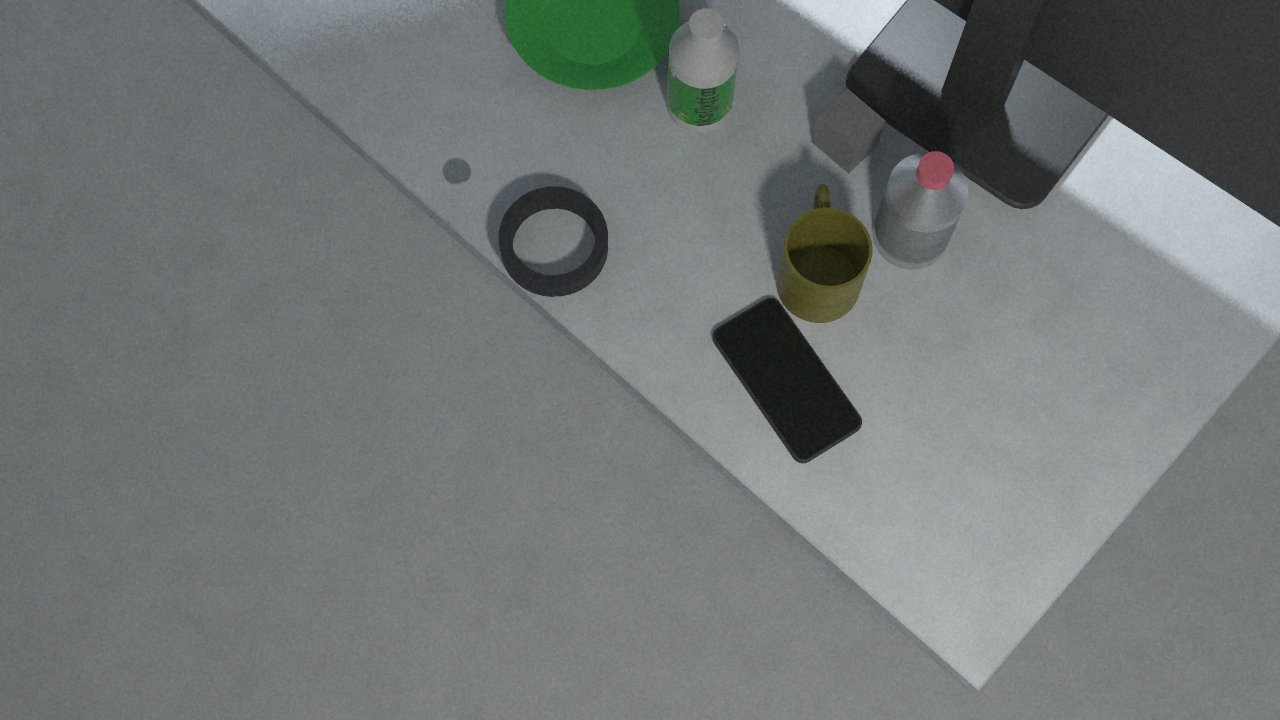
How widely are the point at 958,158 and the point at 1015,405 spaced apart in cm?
24.0

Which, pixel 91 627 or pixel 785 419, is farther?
pixel 91 627

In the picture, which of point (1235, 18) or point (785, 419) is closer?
point (1235, 18)

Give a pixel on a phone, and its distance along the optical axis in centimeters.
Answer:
[787, 380], 154.7 centimeters

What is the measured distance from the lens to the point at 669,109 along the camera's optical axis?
5.352 feet

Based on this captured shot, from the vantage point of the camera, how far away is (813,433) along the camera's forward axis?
1.531 metres

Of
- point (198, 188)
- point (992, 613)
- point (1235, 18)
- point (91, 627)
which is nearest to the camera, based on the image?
point (1235, 18)

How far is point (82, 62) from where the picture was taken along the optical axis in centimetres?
240.2

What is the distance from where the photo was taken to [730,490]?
2.209 metres

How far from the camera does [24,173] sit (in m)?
2.346

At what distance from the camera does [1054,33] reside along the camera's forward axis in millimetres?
1498

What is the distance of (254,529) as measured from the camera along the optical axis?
7.173ft

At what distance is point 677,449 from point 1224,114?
95.7 centimetres

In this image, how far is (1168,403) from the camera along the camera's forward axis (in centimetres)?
155.2

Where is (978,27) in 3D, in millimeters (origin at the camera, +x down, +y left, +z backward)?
(-289, -294, -1516)

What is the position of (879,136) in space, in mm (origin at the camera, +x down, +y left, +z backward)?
(-206, -221, -1612)

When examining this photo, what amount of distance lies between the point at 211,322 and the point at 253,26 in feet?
2.268

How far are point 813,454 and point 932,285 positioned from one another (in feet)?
0.653
